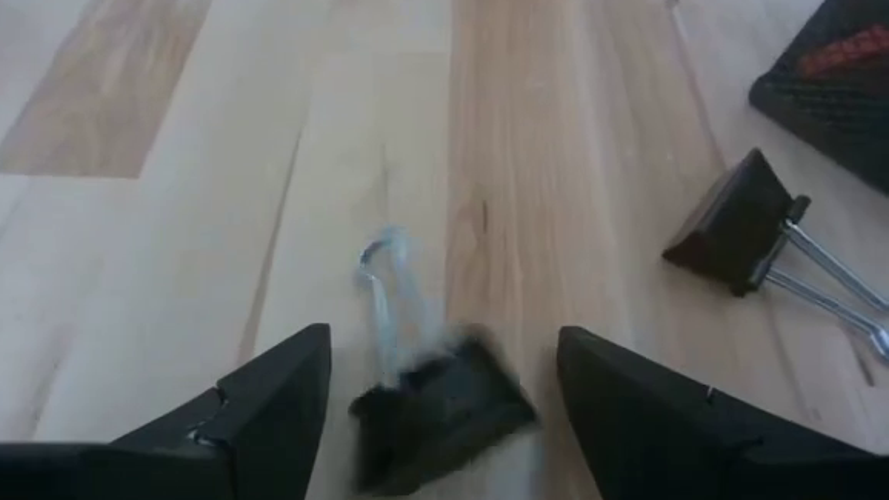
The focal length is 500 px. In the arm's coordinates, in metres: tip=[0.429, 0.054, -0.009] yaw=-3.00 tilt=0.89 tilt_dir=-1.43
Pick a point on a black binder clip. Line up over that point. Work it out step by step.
Black binder clip: at (436, 402)
Going straight down, the gripper lands at: (445, 348)
Error right in the image ~ -0.003 m
Error up in the image ~ -0.015 m
Image right, in the arm's axes = (cos(yaw), sin(yaw)) = (cos(-3.00), sin(-3.00)) = (-0.990, -0.141)
Image up, in the arm's axes = (-sin(yaw), cos(yaw)) = (0.141, -0.990)
Move = error right * image right + error up * image up = -0.003 * (-0.990, -0.141) + (-0.015) * (0.141, -0.990) = (0.001, 0.015) m
New position = tip + move = (0.429, 0.054) + (0.001, 0.015) = (0.430, 0.069) m
Distance to move = sqrt(0.001**2 + 0.015**2) = 0.015 m
Lined up before moving (within 0.02 m)? 0.015 < 0.02, so yes
